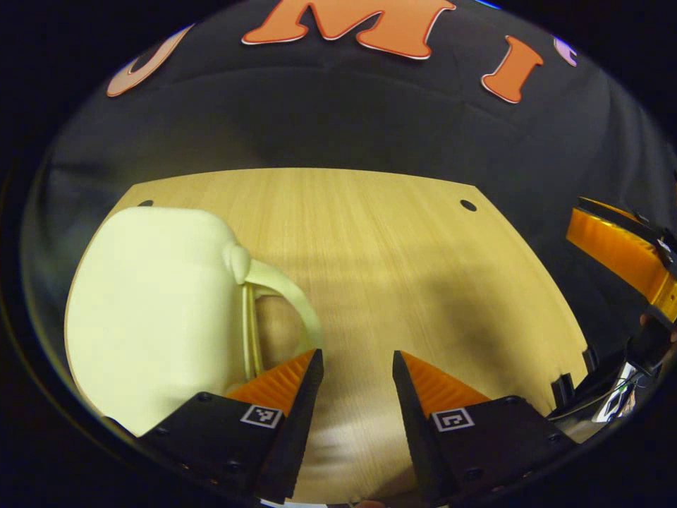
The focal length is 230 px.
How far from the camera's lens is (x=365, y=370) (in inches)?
8.66

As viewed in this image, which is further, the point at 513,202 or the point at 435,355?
the point at 513,202

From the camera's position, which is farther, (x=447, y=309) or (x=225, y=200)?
(x=225, y=200)

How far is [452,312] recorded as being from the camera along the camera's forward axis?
0.278 metres

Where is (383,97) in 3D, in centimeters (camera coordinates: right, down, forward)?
(8.8, -39.4, 37.9)

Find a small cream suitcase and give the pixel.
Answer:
(150,303)

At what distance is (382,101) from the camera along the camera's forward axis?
38.9 cm

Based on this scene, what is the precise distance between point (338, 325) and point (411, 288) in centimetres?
12.1

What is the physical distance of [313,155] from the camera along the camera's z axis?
49.9 cm

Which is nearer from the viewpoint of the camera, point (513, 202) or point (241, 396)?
point (241, 396)

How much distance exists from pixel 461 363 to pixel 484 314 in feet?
0.332

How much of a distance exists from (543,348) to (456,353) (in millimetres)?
201

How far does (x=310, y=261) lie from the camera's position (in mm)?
317

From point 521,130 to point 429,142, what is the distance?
26.4 cm

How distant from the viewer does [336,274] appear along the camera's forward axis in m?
0.306

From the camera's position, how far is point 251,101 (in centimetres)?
34.4

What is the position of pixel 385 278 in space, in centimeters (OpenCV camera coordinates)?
(6.6, 3.9, 31.0)

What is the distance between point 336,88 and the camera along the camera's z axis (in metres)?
0.350

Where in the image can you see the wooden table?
(398, 240)
